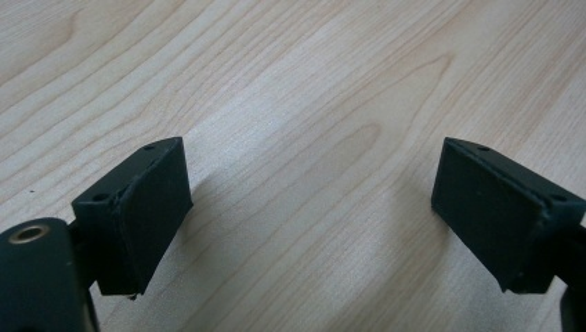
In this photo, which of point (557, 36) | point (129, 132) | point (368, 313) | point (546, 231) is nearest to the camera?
point (546, 231)

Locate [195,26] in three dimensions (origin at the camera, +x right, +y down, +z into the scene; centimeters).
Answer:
(-4.3, -6.1, 13.1)

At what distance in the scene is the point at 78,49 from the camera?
0.126 metres

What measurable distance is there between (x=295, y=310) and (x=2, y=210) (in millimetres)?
101

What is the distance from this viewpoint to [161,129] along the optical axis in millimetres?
111

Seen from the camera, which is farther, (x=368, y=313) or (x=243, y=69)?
(x=243, y=69)

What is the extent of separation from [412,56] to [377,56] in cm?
1.5

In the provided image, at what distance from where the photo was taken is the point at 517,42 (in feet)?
0.427

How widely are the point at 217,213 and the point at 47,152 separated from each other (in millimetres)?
67

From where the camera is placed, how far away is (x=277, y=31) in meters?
0.130

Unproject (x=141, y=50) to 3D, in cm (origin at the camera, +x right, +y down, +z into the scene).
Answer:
(-6.4, -4.9, 12.5)

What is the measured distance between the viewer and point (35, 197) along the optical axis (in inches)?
3.95

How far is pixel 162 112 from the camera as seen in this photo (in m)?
0.114

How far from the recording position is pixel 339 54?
126 mm

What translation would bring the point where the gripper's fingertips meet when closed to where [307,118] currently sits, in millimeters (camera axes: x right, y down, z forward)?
(1, -13, 6)

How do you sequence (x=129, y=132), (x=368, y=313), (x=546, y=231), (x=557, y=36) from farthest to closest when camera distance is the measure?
(x=557, y=36), (x=129, y=132), (x=368, y=313), (x=546, y=231)

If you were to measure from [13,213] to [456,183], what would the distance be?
0.137 metres

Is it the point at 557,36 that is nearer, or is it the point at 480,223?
the point at 480,223

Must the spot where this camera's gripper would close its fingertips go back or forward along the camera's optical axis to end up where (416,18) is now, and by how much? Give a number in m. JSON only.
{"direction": "forward", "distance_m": 0.027}

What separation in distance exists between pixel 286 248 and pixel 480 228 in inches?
2.10

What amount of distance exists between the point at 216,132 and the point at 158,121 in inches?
0.90

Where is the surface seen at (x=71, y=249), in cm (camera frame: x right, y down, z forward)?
(-3.6, 1.4, 4.9)

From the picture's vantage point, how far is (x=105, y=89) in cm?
11.8

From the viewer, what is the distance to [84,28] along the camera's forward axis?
130 mm

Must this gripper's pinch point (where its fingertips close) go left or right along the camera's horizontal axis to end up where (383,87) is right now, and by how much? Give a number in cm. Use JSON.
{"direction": "right", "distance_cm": 3.1}

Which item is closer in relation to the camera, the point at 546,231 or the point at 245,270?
the point at 546,231

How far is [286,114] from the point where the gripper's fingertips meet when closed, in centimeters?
1.8
